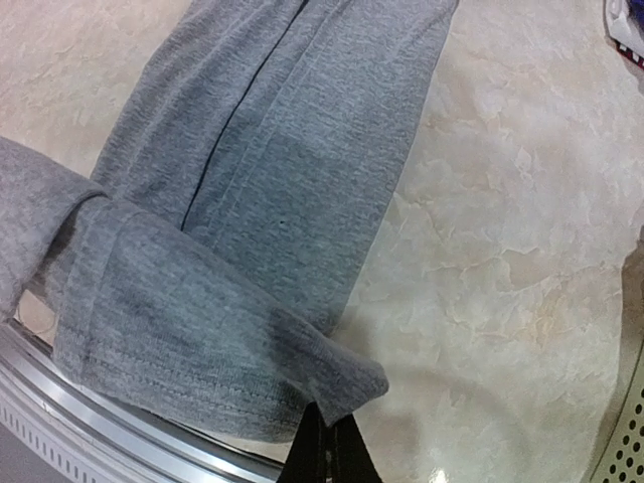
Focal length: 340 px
The depth of the surface at (542, 286) is twenty-one centimetres.
The depth of the surface at (333, 274) is twenty-two centimetres.
The depth of the surface at (349, 348) is twenty-two centimetres.
The depth of the surface at (291, 419) is nine centimetres.
